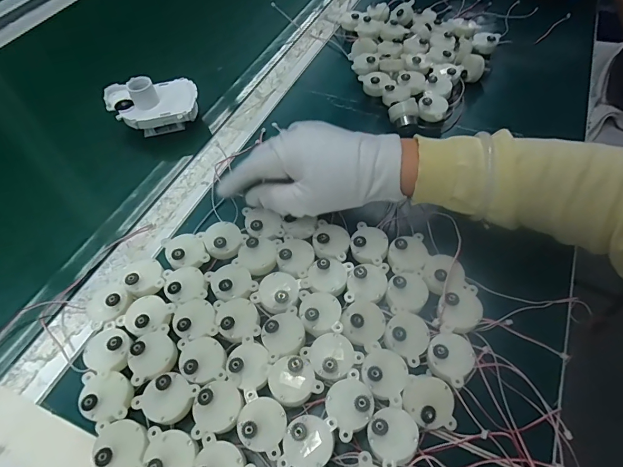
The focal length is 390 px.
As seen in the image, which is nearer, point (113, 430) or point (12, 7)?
point (113, 430)

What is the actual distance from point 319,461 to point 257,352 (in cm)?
8.2

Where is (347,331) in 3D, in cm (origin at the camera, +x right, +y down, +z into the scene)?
(2.7, 7.2, 28.8)

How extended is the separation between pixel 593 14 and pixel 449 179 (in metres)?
0.465

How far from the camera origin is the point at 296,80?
0.508 metres

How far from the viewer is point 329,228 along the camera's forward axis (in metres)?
0.343

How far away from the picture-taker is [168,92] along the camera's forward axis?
461mm

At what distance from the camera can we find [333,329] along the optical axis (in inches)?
11.46

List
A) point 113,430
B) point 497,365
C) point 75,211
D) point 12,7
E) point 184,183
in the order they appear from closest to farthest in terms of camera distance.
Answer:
1. point 113,430
2. point 497,365
3. point 184,183
4. point 12,7
5. point 75,211

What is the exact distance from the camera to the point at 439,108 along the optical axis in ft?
1.385

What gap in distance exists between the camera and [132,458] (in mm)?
251

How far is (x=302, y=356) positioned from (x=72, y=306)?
207 mm

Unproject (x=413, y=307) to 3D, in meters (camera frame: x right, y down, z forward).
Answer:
(0.079, 0.056, 0.298)

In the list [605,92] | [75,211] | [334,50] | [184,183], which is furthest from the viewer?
[75,211]

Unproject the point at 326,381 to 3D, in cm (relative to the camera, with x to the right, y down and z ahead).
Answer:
(1.1, 10.3, 27.3)

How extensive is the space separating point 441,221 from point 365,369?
154mm

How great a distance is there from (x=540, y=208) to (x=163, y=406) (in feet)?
1.006

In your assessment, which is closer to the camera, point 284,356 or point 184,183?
point 284,356

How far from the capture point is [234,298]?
0.312 metres

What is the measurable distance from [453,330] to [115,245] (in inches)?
12.27

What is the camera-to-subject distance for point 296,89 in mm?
499

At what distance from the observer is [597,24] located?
54.0 centimetres
